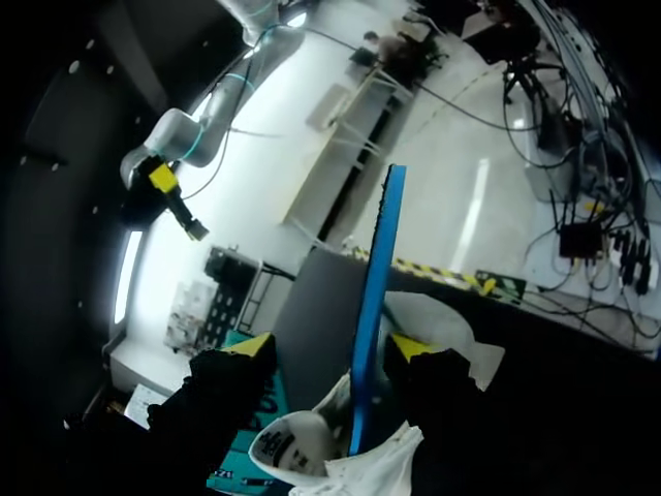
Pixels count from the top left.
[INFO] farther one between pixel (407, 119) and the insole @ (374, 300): pixel (407, 119)
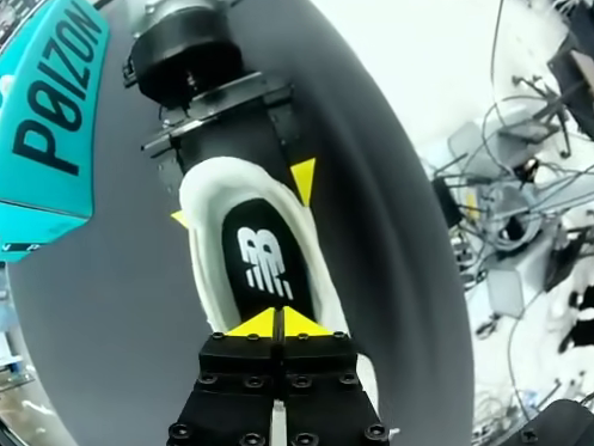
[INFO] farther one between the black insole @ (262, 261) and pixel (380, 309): pixel (380, 309)
